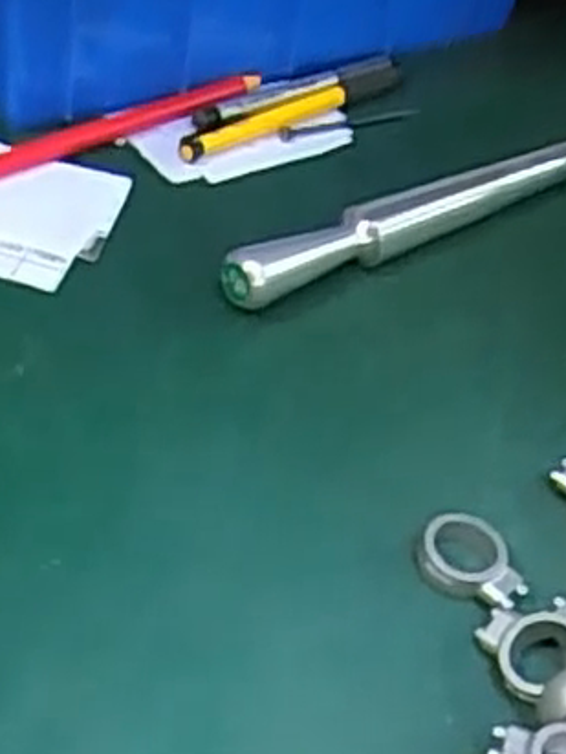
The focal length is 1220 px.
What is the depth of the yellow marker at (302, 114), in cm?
52.9
